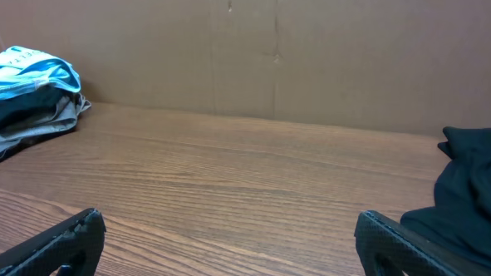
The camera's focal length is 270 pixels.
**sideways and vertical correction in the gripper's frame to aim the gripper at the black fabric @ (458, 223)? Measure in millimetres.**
The sideways and vertical offset from the gripper's axis to the black fabric @ (458, 223) is 274 mm right and 169 mm down.

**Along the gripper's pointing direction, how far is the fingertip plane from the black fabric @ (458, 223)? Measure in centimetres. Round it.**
Roughly 17 cm ahead of the tips.

